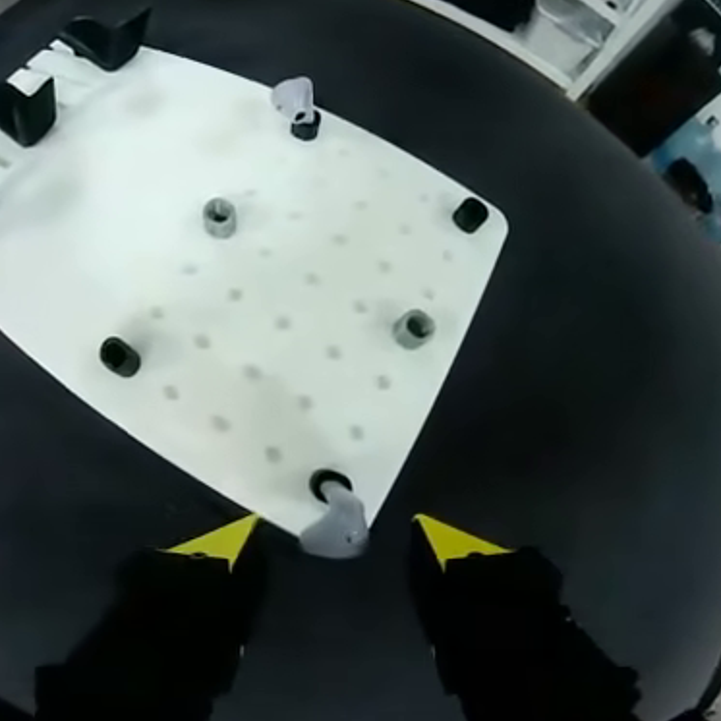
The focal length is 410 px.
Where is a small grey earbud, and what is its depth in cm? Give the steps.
Location: (331, 528)
Opposite edges: (322, 517), (369, 541)
Span in the image = sqrt((369 - 322)^2 + (541 - 517)^2) = 53 px
Real span ≈ 1.4 cm
Distance from the camera = focal length * real span / span in the image = 410 * 1.4 / 53 = 10.8 cm
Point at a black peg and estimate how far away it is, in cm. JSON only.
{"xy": [331, 488], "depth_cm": 11.6}
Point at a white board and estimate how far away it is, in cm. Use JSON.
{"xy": [238, 312], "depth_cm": 13.7}
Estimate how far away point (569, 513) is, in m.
0.16
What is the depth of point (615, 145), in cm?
22.4
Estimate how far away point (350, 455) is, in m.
0.14
